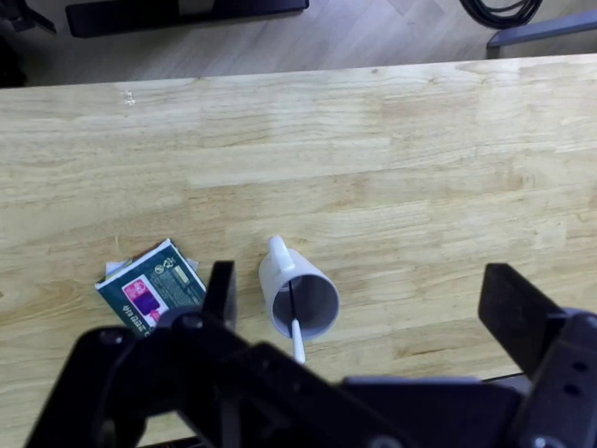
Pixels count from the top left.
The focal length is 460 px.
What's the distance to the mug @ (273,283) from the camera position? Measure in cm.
approximately 54.4 cm

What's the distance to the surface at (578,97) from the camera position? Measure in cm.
approximately 69.9 cm

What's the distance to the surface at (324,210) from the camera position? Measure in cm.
approximately 64.3 cm

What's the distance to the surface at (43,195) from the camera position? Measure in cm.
approximately 54.7 cm

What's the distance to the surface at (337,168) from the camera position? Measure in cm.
approximately 63.3 cm

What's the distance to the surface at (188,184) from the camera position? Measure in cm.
approximately 58.7 cm

